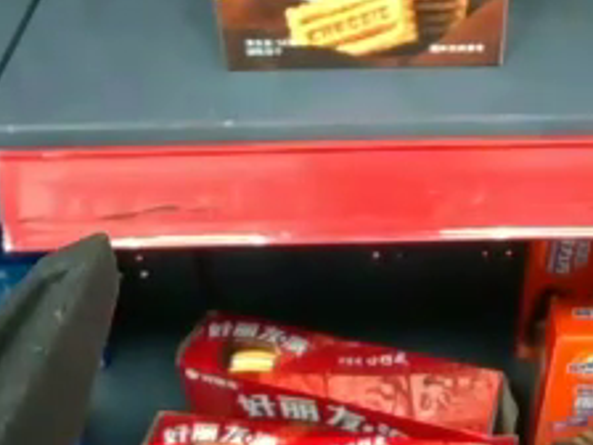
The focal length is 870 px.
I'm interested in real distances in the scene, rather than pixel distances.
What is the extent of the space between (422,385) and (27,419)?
0.558 m

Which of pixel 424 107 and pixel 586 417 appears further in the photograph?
pixel 586 417

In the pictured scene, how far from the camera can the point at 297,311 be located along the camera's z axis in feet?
2.639

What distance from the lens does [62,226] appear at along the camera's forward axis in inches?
13.67

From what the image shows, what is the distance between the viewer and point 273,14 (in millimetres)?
350

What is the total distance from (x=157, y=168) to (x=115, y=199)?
0.021 meters

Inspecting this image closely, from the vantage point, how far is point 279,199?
13.37 inches

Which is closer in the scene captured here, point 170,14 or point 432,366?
point 170,14

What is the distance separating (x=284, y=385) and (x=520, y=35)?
1.109 ft

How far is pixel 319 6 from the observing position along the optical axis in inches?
13.64

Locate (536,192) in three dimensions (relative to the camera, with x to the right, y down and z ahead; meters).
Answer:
(0.095, -0.012, 0.338)

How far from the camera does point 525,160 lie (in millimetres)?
333

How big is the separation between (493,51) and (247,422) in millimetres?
343

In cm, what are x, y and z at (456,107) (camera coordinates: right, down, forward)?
(6.4, -4.6, 34.4)

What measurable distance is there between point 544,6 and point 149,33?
0.181 m

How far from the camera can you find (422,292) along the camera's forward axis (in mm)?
802

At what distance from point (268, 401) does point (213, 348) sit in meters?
0.059

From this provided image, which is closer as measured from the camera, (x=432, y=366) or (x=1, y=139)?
(x=1, y=139)

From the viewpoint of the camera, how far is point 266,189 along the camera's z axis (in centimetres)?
33.9

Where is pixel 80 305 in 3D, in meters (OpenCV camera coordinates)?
(-0.027, 0.011, 0.110)

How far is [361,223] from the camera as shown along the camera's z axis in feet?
1.122
